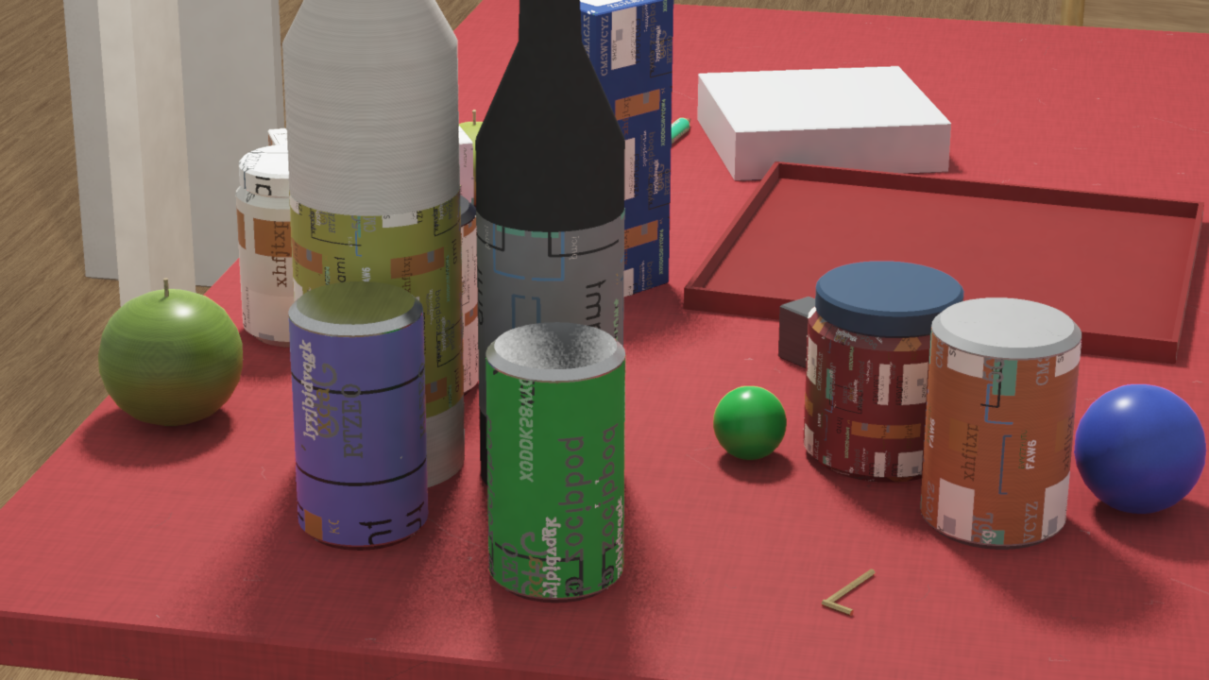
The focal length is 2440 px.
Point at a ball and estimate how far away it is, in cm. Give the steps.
Position in the image: (1140, 449)
Opposite edges: (1140, 384), (1140, 513)
Apparent span = 513 − 384 = 129 px
Physical span ≈ 6.5 cm
Depth = focal length × physical span ÷ apparent span = 2440 × 6.5 ÷ 129 = 122.9 cm
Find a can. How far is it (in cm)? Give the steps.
Position in the image: (359, 414)
Opposite edges: (354, 281), (366, 549)
Apparent span = √((366 − 354)² + (549 − 281)²) = 268 px
Physical span ≈ 13.4 cm
Depth = focal length × physical span ÷ apparent span = 2440 × 13.4 ÷ 268 = 122.0 cm
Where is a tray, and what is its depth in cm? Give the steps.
Position in the image: (971, 239)
Opposite edges: (724, 231), (1190, 283)
Apparent span = √((1190 − 724)² + (283 − 231)²) = 469 px
Physical span ≈ 30.3 cm
Depth = focal length × physical span ÷ apparent span = 2440 × 30.3 ÷ 469 = 157.6 cm
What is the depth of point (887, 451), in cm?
128.2
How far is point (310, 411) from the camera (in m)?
1.195
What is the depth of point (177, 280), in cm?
284.6
